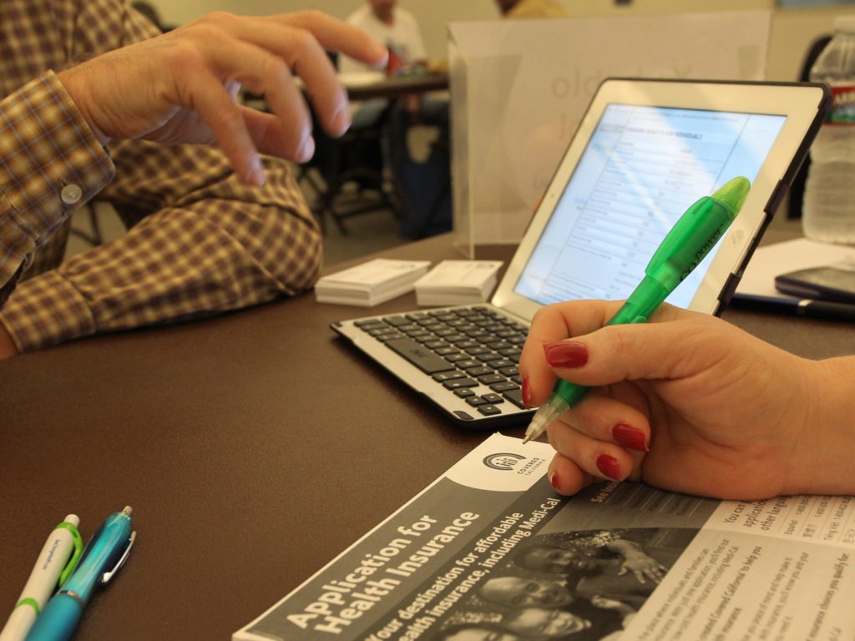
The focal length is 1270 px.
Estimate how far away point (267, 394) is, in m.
0.735
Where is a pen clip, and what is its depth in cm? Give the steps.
Location: (75, 553)
Edges: (62, 586), (73, 524)
Size in pixels = sqrt((73 - 62)^2 + (586 - 524)^2) = 63 px
Physical size: about 2.9 cm
Distance = focal length * physical size / size in pixels = 1270 * 2.9 / 63 = 58.5 cm
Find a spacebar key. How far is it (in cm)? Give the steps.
Location: (419, 355)
Edges: (387, 340), (453, 368)
Size in pixels = sqrt((453 - 387)^2 + (368 - 340)^2) = 72 px
Physical size: about 4.3 cm
Distance = focal length * physical size / size in pixels = 1270 * 4.3 / 72 = 75.8 cm
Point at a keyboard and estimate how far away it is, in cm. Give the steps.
Location: (454, 358)
Edges: (334, 324), (521, 389)
Size in pixels = sqrt((521 - 334)^2 + (389 - 324)^2) = 198 px
Physical size: about 11.7 cm
Distance = focal length * physical size / size in pixels = 1270 * 11.7 / 198 = 75.0 cm
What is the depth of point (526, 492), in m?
0.601
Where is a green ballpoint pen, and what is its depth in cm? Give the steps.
Location: (658, 279)
Edges: (525, 440), (743, 179)
Size in pixels = sqrt((743 - 525)^2 + (440 - 179)^2) = 340 px
Physical size: about 15.9 cm
Distance = focal length * physical size / size in pixels = 1270 * 15.9 / 340 = 59.4 cm
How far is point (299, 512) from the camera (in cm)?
60.4
